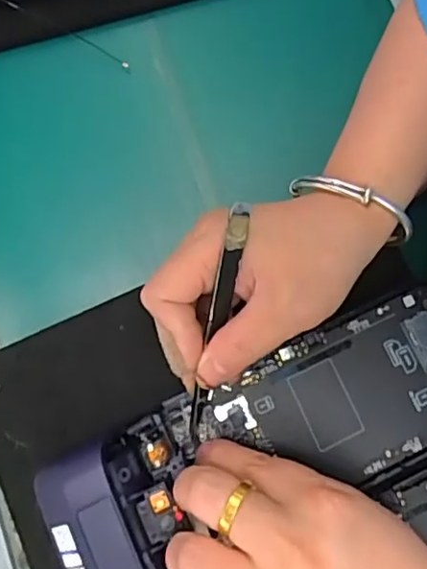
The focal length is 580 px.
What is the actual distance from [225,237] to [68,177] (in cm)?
12.3

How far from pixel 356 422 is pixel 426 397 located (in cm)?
3.9

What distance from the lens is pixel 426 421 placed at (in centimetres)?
31.5

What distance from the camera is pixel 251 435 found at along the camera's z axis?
0.31 m

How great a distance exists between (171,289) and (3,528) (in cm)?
17.3

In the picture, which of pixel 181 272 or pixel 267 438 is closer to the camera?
pixel 181 272

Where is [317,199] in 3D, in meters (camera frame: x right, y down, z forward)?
(0.051, -0.043, 0.279)

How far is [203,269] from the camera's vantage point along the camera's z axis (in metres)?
0.26

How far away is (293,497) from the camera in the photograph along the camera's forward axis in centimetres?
24.7

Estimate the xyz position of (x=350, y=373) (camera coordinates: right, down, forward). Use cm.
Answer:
(7.3, 4.5, 31.7)

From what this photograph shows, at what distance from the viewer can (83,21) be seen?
13.57 inches

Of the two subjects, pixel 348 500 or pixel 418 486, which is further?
pixel 418 486

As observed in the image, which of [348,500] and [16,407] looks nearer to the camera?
[348,500]

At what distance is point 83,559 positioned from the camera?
0.895 feet

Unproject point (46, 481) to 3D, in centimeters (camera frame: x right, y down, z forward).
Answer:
(-7.8, 9.0, 28.6)

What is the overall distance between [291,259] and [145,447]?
11.5 centimetres

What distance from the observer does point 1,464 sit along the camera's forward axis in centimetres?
32.0

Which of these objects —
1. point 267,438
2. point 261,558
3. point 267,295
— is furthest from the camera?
point 267,438

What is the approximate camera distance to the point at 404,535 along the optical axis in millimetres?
245

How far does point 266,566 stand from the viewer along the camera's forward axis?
0.763 ft

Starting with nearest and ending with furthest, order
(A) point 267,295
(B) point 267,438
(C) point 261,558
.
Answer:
(C) point 261,558 → (A) point 267,295 → (B) point 267,438

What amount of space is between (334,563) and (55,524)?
0.12m

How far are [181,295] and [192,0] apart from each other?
0.21 metres
